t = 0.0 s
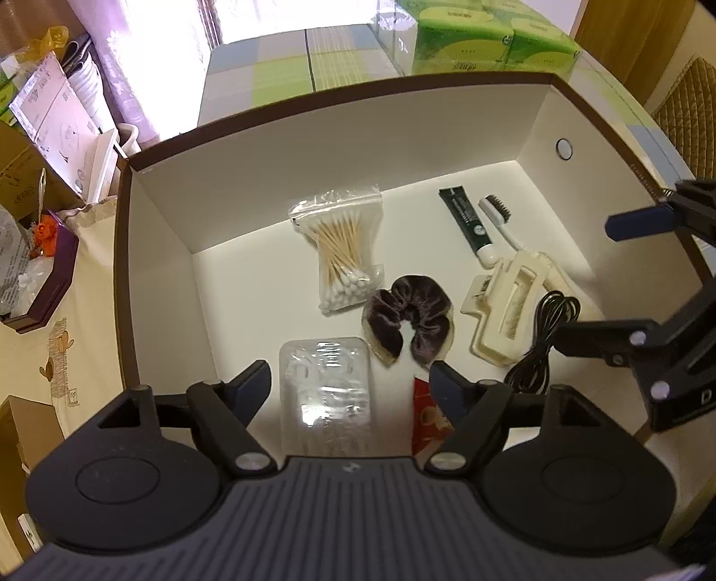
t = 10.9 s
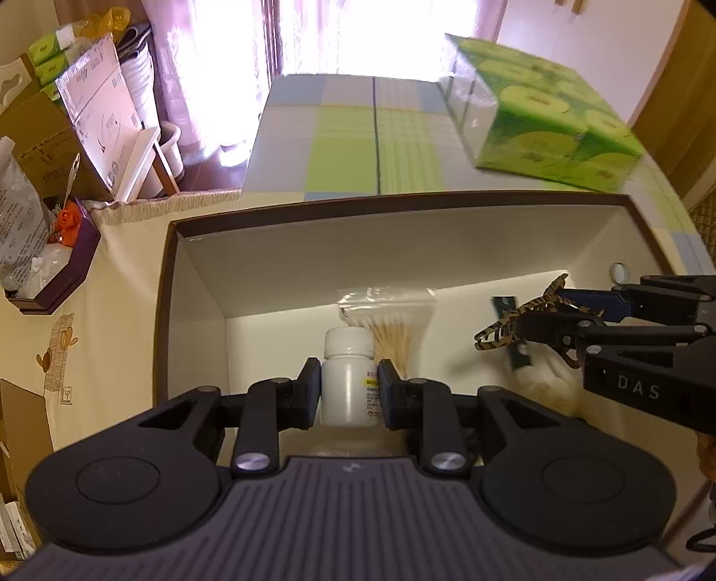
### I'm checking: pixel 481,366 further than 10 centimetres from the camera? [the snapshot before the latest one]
yes

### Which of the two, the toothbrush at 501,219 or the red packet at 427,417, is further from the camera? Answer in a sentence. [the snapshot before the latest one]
Ranking the toothbrush at 501,219 and the red packet at 427,417 by depth, the farther comes out as the toothbrush.

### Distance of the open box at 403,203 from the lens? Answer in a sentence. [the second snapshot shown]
The distance from the camera to the open box at 403,203 is 17.9 centimetres.

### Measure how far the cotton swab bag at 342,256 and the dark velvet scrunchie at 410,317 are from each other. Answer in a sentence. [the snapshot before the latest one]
As the crow flies, the cotton swab bag at 342,256 to the dark velvet scrunchie at 410,317 is 6.3 centimetres.

